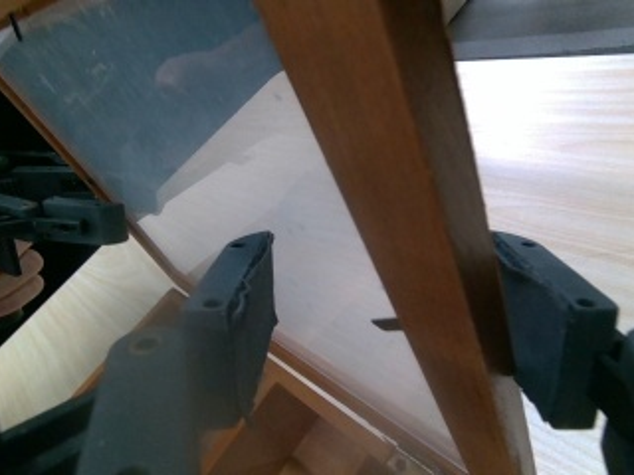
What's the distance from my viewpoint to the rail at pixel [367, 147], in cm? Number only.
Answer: 4.9
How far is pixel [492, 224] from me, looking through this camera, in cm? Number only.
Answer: 28.3
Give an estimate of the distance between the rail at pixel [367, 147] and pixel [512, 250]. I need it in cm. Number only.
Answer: 5.3
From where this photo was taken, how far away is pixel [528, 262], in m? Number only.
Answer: 0.081
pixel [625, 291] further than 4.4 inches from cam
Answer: yep
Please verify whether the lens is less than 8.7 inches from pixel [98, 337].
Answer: nope
